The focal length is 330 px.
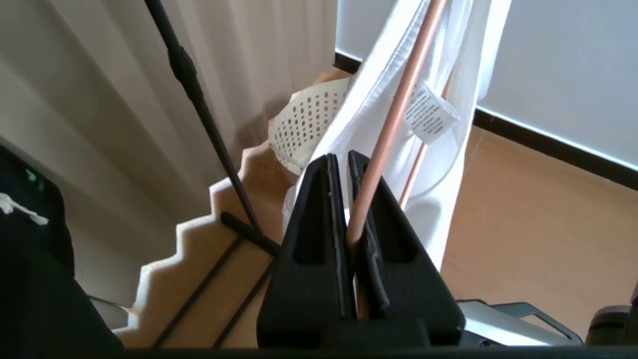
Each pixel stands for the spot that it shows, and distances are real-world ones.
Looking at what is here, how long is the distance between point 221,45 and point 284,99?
48.5cm

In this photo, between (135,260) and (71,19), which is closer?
(71,19)

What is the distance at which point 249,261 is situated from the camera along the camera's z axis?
3.813 ft

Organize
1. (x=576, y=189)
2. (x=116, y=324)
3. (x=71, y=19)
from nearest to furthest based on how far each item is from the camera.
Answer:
(x=71, y=19)
(x=116, y=324)
(x=576, y=189)

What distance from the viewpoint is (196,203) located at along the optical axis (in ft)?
3.871

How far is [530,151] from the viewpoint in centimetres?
134.7

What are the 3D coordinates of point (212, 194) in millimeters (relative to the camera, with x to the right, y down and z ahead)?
(-405, 61, 1286)

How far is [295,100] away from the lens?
3.791 ft

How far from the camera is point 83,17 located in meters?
0.591

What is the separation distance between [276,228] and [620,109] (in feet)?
4.092

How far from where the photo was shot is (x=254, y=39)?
3.399ft

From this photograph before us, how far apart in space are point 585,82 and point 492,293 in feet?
2.526

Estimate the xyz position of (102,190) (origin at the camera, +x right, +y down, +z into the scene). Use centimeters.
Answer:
(-52.8, 2.9, 80.1)

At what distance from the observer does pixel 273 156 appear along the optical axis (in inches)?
55.31

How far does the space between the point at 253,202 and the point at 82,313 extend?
34.46 inches

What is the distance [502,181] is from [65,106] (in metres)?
1.414

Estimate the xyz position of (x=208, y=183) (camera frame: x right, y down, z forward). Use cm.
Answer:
(-40.7, 1.7, 124.6)

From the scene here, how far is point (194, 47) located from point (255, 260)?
71.9cm

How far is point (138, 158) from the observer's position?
88.4cm

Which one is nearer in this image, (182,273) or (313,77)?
(182,273)

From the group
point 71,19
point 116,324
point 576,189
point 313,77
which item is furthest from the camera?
point 313,77

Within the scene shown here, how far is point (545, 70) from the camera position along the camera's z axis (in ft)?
3.645
